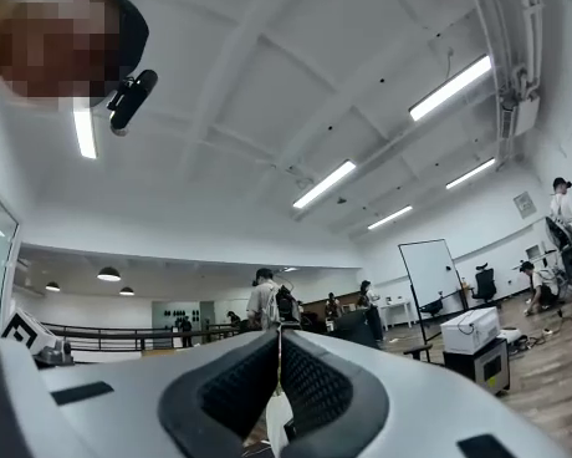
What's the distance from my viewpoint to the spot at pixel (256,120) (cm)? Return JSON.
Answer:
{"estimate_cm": 267.3}
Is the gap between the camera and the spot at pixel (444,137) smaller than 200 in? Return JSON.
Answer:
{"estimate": true}
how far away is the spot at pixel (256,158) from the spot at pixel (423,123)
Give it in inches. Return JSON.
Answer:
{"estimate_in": 116.7}
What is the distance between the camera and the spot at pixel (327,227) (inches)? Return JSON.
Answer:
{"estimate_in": 221.2}
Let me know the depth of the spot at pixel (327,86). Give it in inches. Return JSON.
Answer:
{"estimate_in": 90.4}
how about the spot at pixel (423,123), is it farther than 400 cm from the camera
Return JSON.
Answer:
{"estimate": false}
